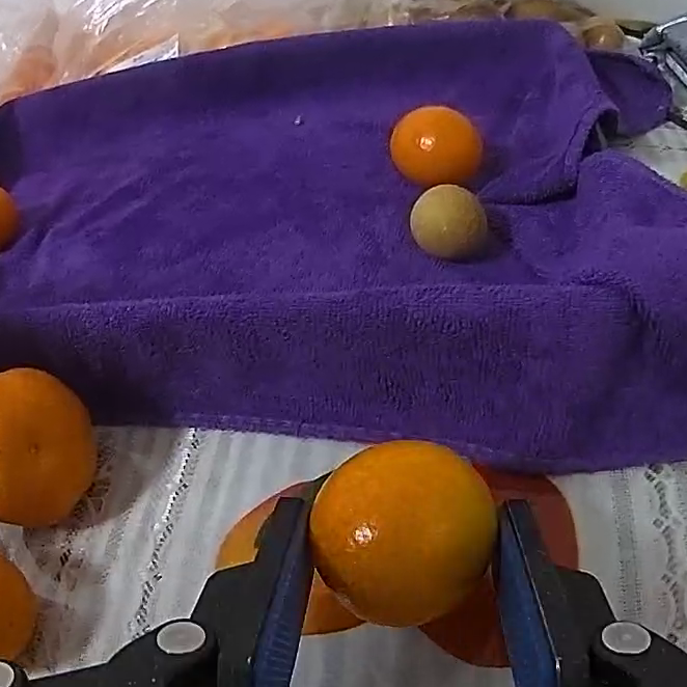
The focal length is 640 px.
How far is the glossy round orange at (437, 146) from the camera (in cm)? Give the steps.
Physical size ≈ 3.3 cm
Endpoints: (390, 146), (483, 146)
Size in the image = 483 - 390 = 93 px
Depth = focal length * physical size / size in the image = 640 * 3.3 / 93 = 22.7 cm
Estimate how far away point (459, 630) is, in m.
0.126
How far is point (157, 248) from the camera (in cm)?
23.3
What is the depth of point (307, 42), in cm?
29.3
